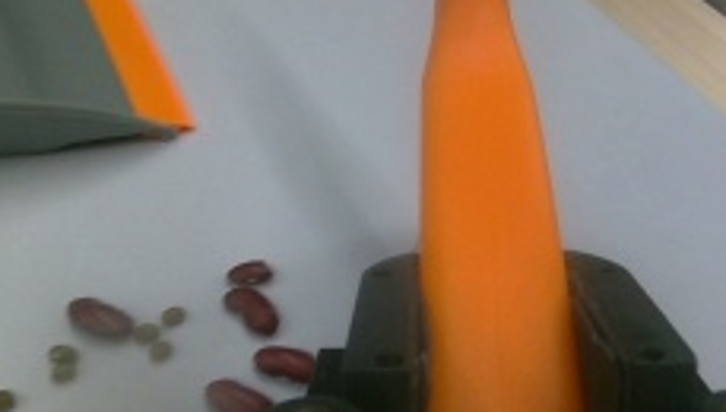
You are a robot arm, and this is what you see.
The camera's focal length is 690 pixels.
- please estimate depth for the surface at (49, 397)
I need it in millimeters.
= 154
- Please report the distance between the lens and the surface at (492, 4). I need it in millimeters.
= 117
- Tell me if the surface at (680, 68) is nearer to the camera than 500 millimeters.
= Yes.
- Depth reading at the surface at (657, 391)? I need it in millimeters.
= 70
- Estimate depth: the surface at (302, 156). I need it in millimeters.
= 217
- Depth estimate for the surface at (179, 179), please. I need it in millimeters.
= 206
- Tell me the distance between the camera and the surface at (626, 115). I need it in millimeters.
= 249
